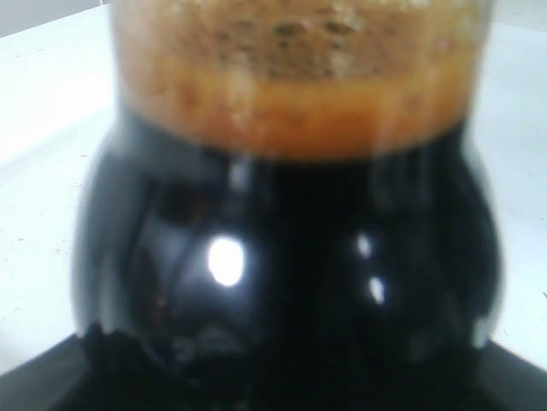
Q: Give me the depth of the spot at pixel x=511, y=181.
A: 32.3cm
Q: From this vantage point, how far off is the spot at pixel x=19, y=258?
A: 26.7cm
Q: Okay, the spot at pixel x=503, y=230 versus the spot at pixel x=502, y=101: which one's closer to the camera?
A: the spot at pixel x=503, y=230
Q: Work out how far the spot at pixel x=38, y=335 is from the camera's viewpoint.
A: 22.5cm
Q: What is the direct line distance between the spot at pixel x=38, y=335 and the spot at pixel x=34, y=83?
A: 31.4cm
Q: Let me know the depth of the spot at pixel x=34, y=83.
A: 44.5cm
